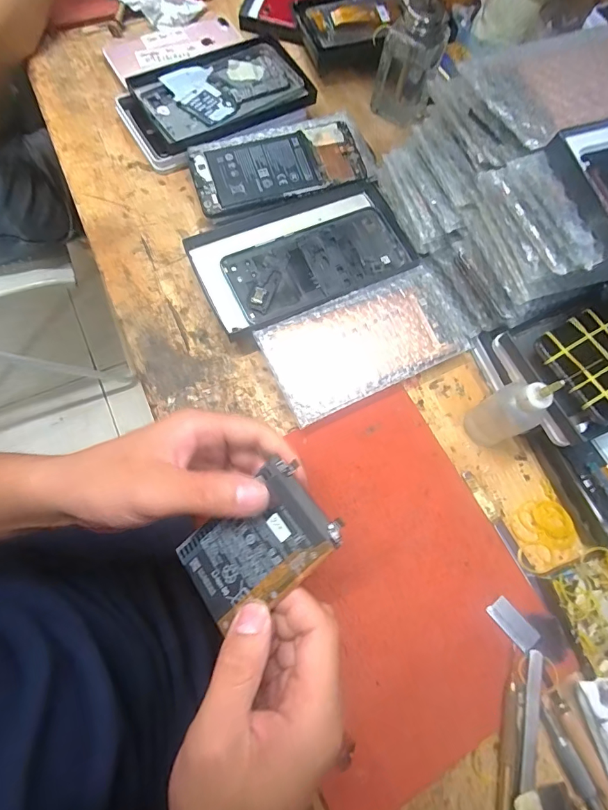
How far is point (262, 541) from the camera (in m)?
0.239
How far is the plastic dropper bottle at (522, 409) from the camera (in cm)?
31.6
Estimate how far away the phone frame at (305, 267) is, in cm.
39.3
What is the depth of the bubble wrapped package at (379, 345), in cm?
36.5
